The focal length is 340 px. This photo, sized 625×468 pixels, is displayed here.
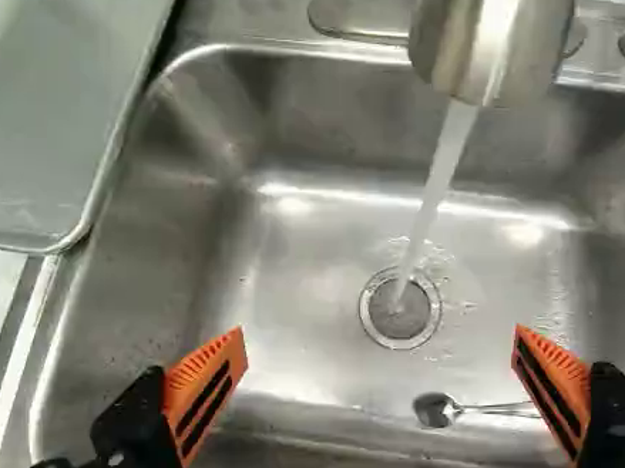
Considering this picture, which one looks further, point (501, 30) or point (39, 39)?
point (39, 39)

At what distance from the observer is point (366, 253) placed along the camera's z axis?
0.451m

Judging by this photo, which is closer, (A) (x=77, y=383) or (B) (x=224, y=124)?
(A) (x=77, y=383)

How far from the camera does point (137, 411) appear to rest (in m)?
0.123

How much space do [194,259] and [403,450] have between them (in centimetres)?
33.8

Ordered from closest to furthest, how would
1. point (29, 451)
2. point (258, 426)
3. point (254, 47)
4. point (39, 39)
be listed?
1. point (29, 451)
2. point (254, 47)
3. point (39, 39)
4. point (258, 426)

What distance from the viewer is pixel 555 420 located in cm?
11.6

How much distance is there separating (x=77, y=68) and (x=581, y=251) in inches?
22.29

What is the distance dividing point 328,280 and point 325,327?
62 millimetres

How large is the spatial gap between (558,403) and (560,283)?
347mm

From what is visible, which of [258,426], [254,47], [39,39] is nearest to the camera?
[254,47]

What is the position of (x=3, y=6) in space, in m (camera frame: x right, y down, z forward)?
(-0.298, -0.221, 0.387)

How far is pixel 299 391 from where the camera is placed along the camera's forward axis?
42.6 cm

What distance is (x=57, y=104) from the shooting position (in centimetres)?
33.5

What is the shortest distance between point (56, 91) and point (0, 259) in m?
0.150

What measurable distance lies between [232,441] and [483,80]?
0.449m

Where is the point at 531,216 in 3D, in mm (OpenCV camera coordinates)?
(283, -23, 396)

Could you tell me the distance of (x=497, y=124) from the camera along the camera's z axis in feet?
1.047

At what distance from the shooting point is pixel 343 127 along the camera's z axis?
385mm

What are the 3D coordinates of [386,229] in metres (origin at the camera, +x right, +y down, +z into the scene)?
(0.100, -0.005, 0.449)

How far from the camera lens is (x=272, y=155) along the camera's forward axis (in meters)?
0.453

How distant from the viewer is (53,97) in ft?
1.113

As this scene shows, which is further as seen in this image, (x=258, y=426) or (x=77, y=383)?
(x=258, y=426)
